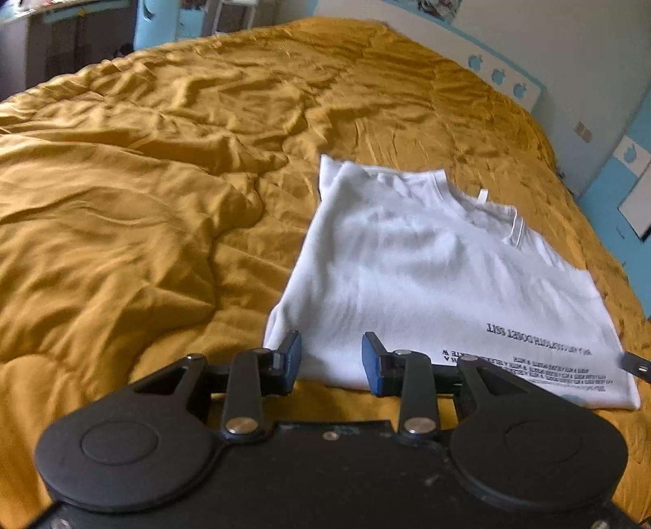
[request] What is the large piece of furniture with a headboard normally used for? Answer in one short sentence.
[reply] It is normally used for sleeping or resting.
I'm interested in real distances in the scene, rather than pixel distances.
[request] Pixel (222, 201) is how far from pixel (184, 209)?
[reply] 1.4 inches
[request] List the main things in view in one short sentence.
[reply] A folded white shirt, a bed with a mustard-yellow cover, blue and white furniture, a wall switch or socket and a black gripper are in view.
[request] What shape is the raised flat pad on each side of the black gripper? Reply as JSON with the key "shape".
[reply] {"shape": "round"}
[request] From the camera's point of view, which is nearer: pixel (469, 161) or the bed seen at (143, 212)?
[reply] The bed seen at (143, 212) is nearer.
